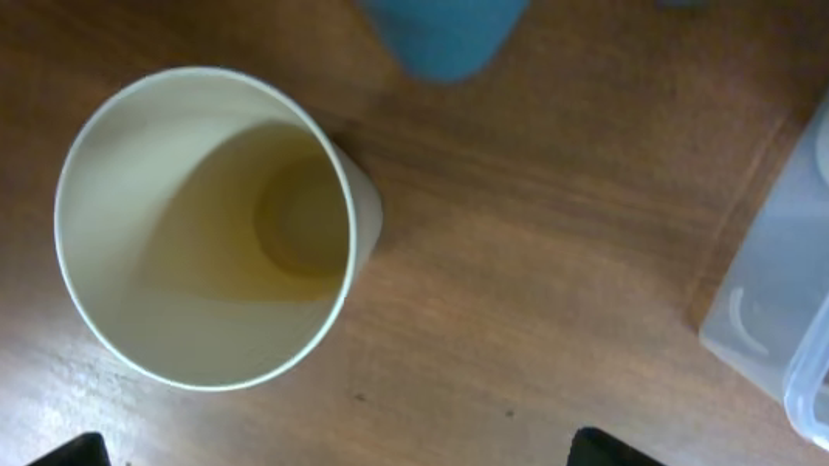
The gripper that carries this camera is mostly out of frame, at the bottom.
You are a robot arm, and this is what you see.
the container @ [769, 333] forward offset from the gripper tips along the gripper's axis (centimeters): 16
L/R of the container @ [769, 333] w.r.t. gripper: right
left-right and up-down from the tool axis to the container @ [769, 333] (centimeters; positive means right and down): [23, 7]
